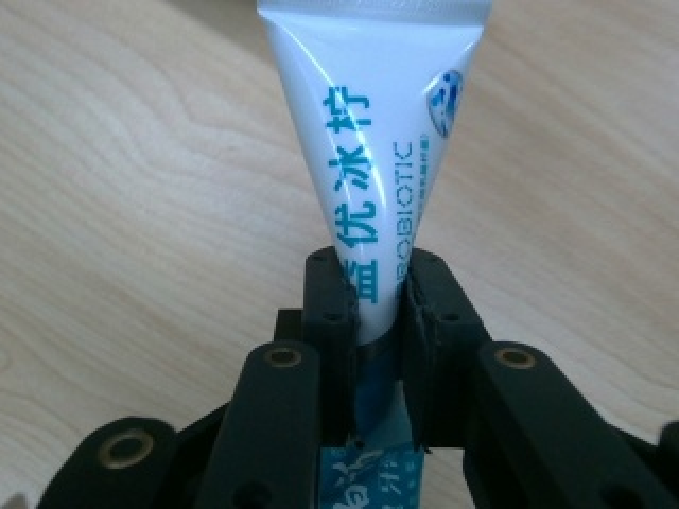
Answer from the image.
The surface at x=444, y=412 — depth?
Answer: Roughly 79mm from the viewpoint.
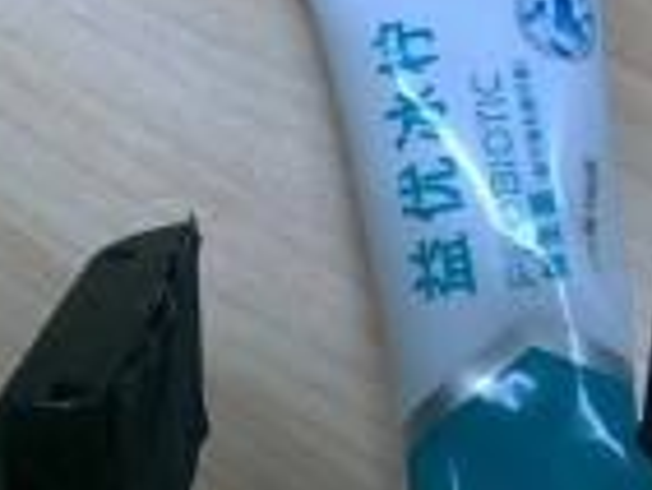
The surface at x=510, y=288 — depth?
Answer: Roughly 128mm from the viewpoint.
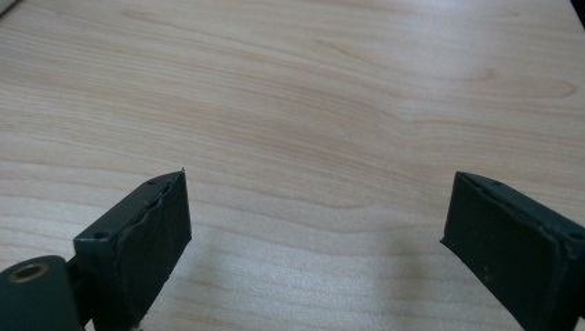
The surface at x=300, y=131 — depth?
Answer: Roughly 138mm from the viewpoint.
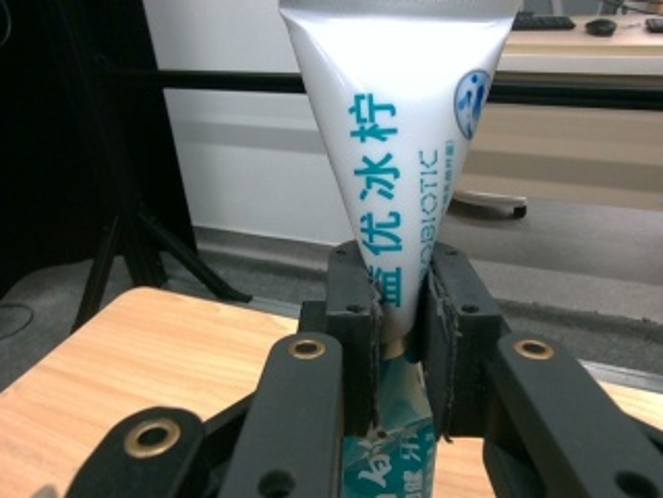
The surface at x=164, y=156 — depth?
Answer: Roughly 1282mm from the viewpoint.
